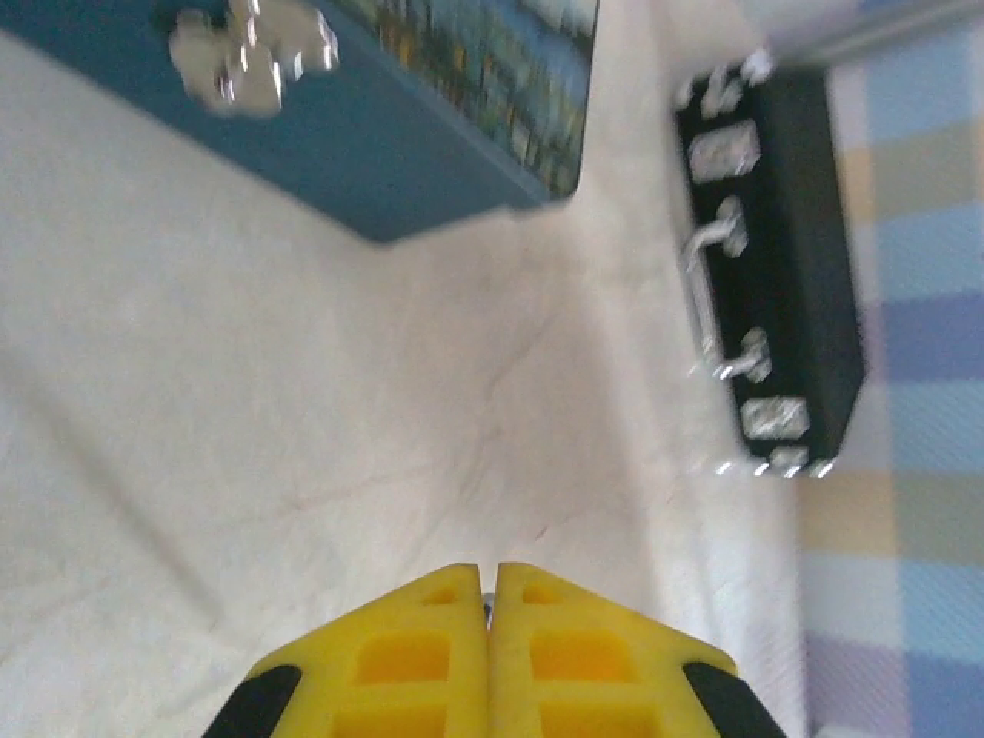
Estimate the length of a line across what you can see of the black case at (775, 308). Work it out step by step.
True size ≈ 29.0 cm
Edges: (743, 62), (797, 472)
Apparent size = √((797 − 743)² + (472 − 62)²) = 414 px
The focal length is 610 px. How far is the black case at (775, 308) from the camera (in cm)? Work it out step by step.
Distance = focal length × true size / apparent size = 610 × 29.0 / 414 = 42.7 cm
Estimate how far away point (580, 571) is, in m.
0.293
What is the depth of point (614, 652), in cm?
7.0
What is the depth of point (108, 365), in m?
0.144
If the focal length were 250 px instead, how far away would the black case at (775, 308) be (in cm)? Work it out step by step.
Distance = focal length × true size / apparent size = 250 × 29.0 / 414 = 17.5 cm
